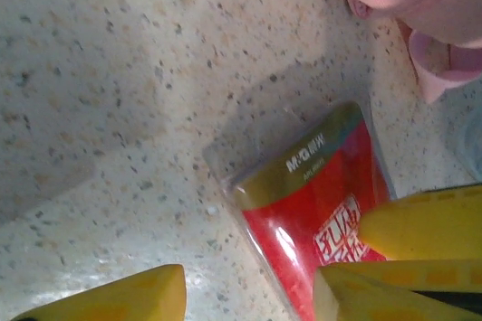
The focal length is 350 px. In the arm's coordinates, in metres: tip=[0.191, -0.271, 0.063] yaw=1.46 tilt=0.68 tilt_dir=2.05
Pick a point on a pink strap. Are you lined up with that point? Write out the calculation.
Pink strap: pixel (448, 66)
Spot straight below the gripper: (173, 230)
Error right in the image ≈ 0.181 m
Error up in the image ≈ 0.075 m
Image right, in the arm's axes = (cos(yaw), sin(yaw)) = (cos(1.46), sin(1.46)) = (0.111, 0.994)
Image up, in the arm's axes = (-sin(yaw), cos(yaw)) = (-0.994, 0.111)
Move = error right × image right + error up × image up = 0.181 × (0.111, 0.994) + 0.075 × (-0.994, 0.111) = (-0.054, 0.188) m
New position = tip + move = (0.191, -0.271) + (-0.054, 0.188) = (0.137, -0.083) m
Distance to move = √((-0.054)² + 0.188²) = 0.196 m
Lined up (within 0.02 m)? 0.196 ≥ 0.02, so no
